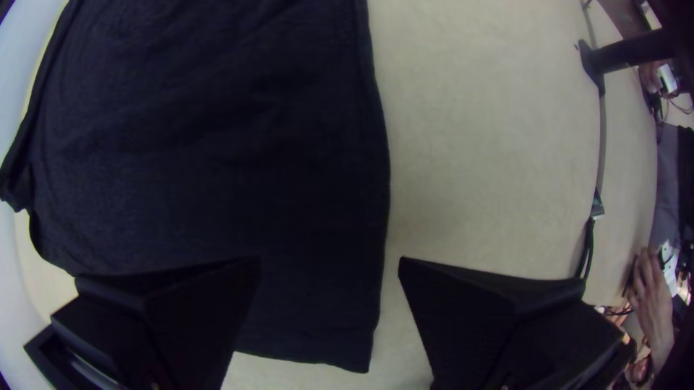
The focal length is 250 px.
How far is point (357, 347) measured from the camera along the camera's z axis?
0.477 ft

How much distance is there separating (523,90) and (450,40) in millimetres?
65

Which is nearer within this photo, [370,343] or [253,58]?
[253,58]

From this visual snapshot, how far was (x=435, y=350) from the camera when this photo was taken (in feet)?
0.24

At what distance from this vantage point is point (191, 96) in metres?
0.13

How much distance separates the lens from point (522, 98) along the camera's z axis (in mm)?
126

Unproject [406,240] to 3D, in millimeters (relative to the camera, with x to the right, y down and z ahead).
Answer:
(44, 24, 138)

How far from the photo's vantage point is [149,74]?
0.12 m

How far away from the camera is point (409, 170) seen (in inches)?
5.25

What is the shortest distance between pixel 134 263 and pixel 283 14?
0.20 metres

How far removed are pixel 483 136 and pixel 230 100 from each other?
0.15m

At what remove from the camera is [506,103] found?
12.7 centimetres

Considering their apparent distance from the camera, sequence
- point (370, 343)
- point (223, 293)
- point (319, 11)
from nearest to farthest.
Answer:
1. point (223, 293)
2. point (319, 11)
3. point (370, 343)

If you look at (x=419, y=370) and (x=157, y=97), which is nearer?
(x=157, y=97)

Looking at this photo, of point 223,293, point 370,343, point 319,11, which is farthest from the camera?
point 370,343

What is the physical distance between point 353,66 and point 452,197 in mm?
95

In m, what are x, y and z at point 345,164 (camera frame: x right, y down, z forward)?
(0.008, -0.019, 0.133)

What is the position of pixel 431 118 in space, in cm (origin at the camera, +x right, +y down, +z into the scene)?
(5.8, -4.7, 13.0)

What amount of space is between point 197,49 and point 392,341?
0.763ft

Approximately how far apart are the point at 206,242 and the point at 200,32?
0.454 ft

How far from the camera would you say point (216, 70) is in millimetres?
126

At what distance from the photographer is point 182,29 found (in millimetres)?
121

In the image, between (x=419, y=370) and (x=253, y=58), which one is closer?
(x=253, y=58)
